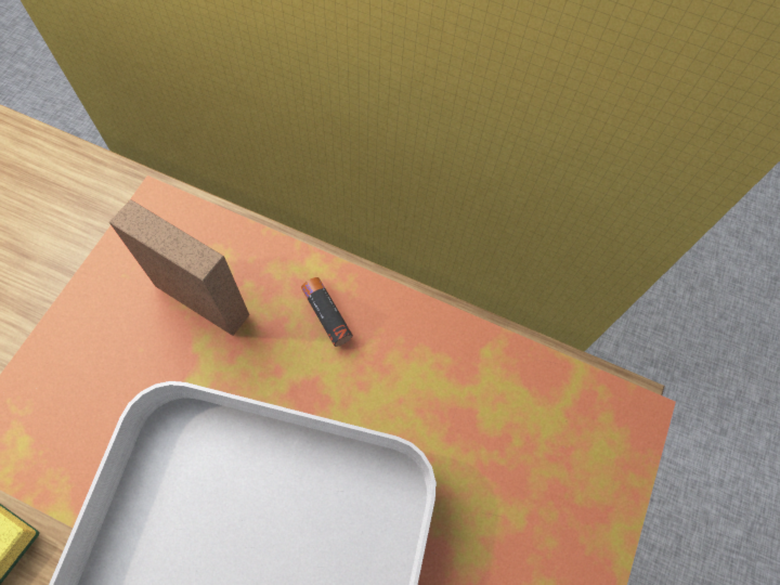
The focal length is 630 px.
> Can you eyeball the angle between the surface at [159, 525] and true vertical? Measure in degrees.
90
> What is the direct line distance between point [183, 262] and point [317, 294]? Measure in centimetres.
14.9
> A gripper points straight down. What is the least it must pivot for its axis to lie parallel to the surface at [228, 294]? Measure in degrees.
0
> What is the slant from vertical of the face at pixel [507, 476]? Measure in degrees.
90
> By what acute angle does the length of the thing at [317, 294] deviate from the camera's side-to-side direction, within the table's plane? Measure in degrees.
60
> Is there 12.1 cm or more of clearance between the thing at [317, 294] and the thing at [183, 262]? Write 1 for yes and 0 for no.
0
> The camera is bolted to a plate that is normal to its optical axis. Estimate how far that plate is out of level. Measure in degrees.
24
